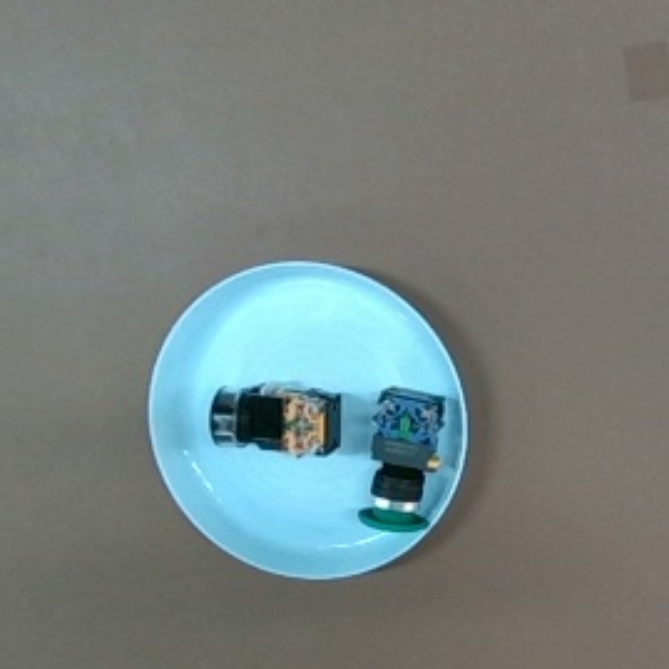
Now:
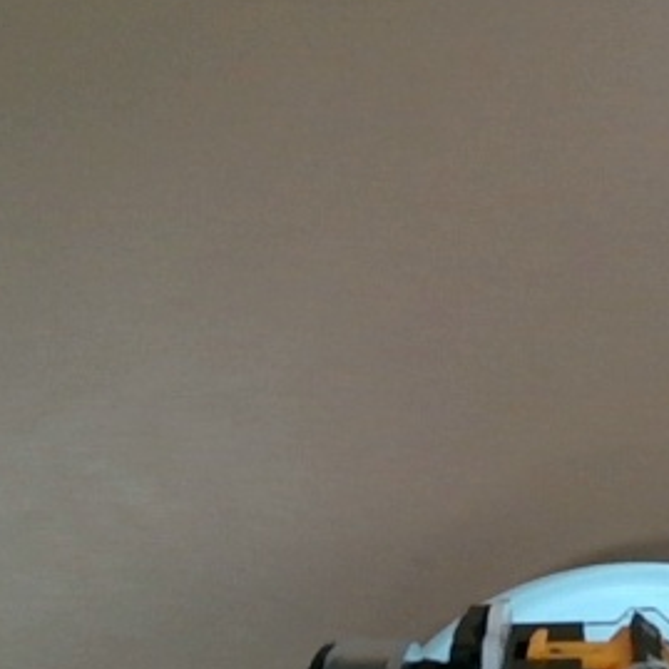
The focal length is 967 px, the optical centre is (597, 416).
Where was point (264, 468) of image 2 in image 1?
[196, 148]
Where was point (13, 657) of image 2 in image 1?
[28, 191]
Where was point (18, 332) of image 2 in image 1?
[93, 20]
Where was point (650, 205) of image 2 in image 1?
[440, 97]
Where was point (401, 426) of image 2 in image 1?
[274, 156]
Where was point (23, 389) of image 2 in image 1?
[85, 52]
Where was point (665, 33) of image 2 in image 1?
[482, 12]
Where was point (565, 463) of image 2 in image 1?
[349, 210]
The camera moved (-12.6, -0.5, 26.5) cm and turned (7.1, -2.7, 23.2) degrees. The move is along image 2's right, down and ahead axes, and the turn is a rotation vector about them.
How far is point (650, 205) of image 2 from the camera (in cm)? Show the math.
Same point in image 1: (440, 97)
Lens distortion: small
Without the rotation = (440, 97) rotated by (-7.1, 2.7, -23.2) degrees = (404, 299)
Parallax in x = 404 - 650 = -246 px
Pixels from centre = 404 - 597 = -193 px
Depth = (focal length × move right - pixels from centre × move ahead) / parallax = (967 × (-12.6) - (-193) × 26.5) / (-246) = (-12184.2 - (-5114.5)) / (-246) = -7069.7 / (-246) = 28.7 cm
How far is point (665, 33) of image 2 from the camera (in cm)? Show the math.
Same point in image 1: (482, 12)
Lens distortion: small
Without the rotation = (482, 12) rotated by (-7.1, 2.7, -23.2) degrees = (411, 210)
Parallax in x = 411 - 665 = -254 px
Pixels from centre = 411 - 597 = -186 px
Depth = (focal length × move right - pixels from centre × move ahead) / parallax = (967 × (-12.6) - (-186) × 26.5) / (-254) = (-12184.2 - (-4929)) / (-254) = -7255.2 / (-254) = 28.6 cm
